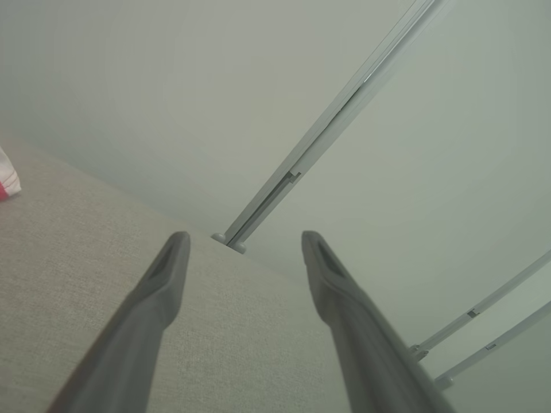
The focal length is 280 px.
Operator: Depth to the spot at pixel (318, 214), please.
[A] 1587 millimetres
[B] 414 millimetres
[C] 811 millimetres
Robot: C
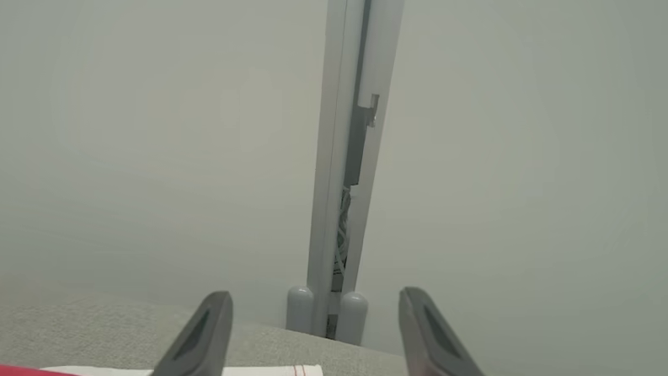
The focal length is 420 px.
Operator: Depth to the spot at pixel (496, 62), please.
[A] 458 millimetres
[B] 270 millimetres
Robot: A
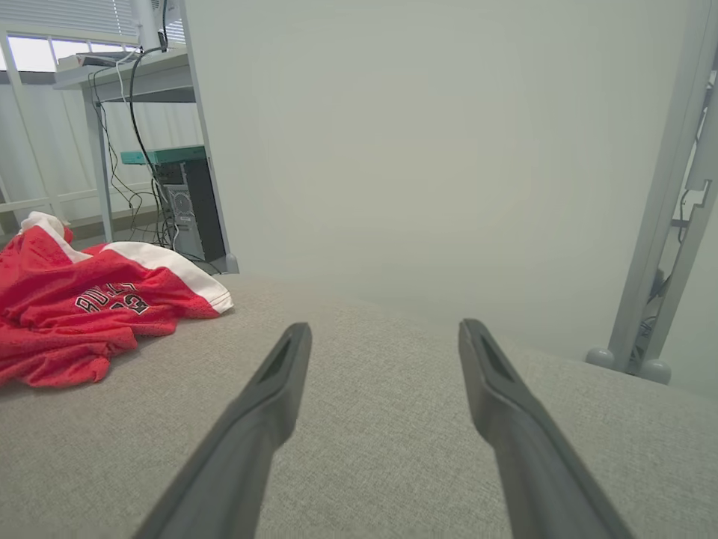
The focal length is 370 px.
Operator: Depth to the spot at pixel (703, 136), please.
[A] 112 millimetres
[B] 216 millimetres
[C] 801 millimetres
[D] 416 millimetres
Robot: D
